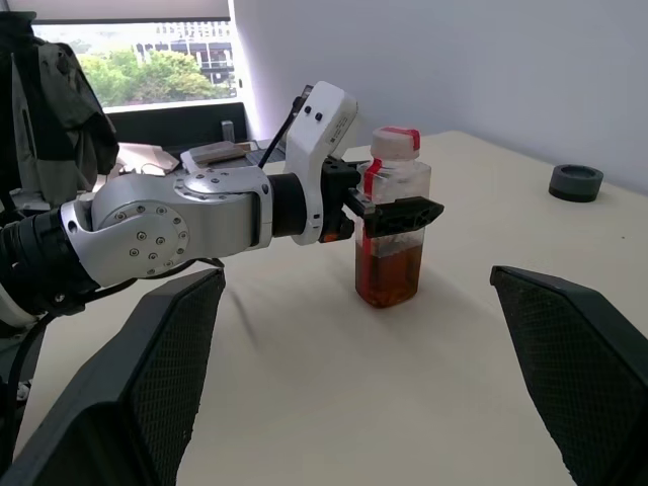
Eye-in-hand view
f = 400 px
- Please estimate how far the drink at column 390, row 274 lies from point column 292, row 266.
- 124mm
- Depth check: is point column 182, row 292 in front of the drink at column 390, row 274 from the camera's point of view? True or false?
- true
- What's the distance between point column 498, row 140 and point column 144, row 164?
- 1294mm
